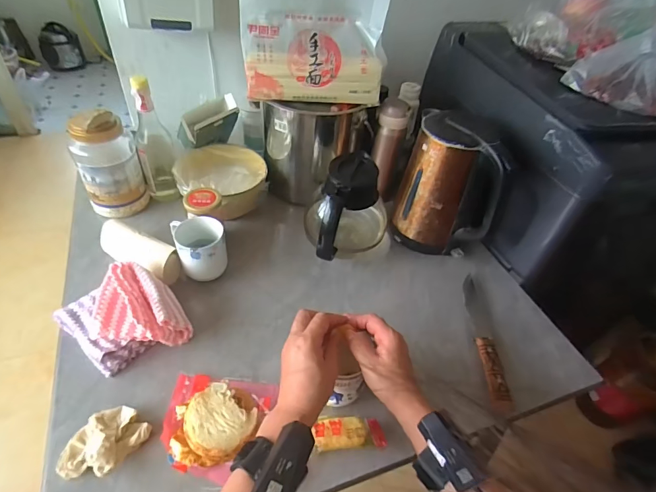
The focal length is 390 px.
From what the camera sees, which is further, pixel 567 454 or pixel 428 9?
pixel 567 454

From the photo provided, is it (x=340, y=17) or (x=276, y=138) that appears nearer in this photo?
(x=340, y=17)

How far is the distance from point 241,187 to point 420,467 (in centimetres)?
53.3

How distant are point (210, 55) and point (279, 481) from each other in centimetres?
82.9

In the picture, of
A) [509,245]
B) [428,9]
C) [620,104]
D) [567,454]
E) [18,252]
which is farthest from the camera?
[18,252]

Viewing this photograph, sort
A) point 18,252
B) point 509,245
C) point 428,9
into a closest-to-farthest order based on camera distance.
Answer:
point 509,245
point 428,9
point 18,252

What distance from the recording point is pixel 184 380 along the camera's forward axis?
0.539 m

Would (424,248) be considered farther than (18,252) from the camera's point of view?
No

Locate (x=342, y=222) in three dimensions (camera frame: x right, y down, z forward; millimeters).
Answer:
(28, -46, 775)

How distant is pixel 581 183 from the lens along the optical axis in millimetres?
603

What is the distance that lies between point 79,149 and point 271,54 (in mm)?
374

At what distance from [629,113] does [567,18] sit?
8.09 inches

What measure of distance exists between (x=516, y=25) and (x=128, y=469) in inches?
37.17

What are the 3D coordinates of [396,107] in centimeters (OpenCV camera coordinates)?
(12.6, -25.6, 73.3)

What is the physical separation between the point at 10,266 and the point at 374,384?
1451 millimetres

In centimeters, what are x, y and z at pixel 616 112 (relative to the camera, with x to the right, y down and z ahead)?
(45.7, -21.1, 63.2)

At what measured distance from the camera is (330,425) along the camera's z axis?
50.3cm

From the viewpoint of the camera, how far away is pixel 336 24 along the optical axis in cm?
64.1

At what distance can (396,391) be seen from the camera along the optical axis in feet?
1.422

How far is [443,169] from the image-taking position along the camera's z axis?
653mm

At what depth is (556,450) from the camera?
3.886 ft

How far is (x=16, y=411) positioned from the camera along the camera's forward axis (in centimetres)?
105.7

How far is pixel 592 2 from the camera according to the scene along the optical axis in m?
0.747
